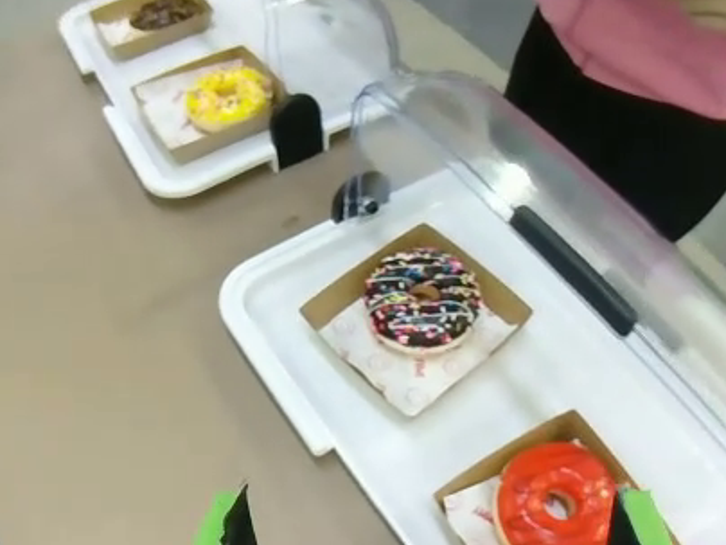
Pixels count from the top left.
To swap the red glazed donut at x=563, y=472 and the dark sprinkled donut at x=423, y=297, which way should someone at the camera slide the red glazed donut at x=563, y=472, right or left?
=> Left.
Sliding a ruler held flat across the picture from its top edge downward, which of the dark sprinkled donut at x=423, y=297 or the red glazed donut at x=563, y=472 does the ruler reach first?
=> The dark sprinkled donut.
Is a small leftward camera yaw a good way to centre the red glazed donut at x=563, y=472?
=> No.
